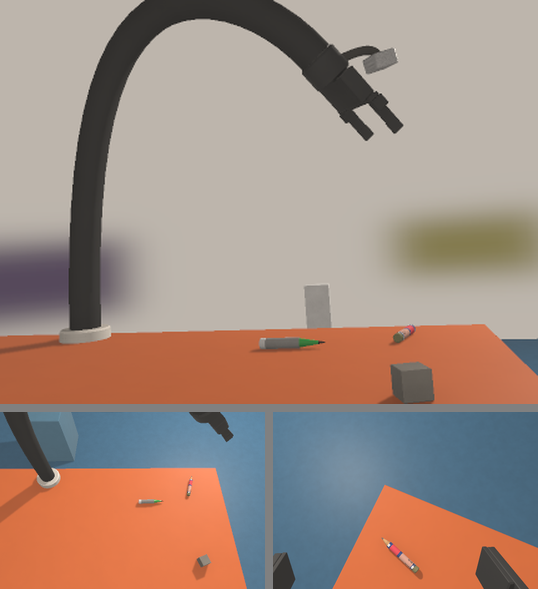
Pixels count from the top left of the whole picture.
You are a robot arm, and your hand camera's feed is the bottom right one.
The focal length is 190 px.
To line up with the marker, the gripper must shift right.
The approach-axis offset between the TCP and the marker is 22.1 cm.
